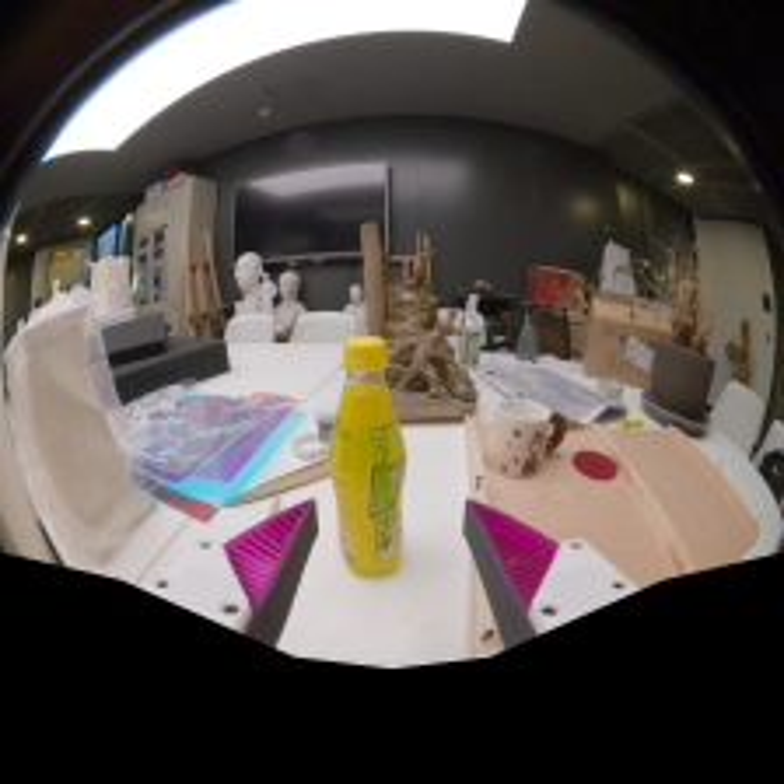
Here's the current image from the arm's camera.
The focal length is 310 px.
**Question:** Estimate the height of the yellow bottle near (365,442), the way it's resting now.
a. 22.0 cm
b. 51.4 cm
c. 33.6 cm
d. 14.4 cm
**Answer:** a

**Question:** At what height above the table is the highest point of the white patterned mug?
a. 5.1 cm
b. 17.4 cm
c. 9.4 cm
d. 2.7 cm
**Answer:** c

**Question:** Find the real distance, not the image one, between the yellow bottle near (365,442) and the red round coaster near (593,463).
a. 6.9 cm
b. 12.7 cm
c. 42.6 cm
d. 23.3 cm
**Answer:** c

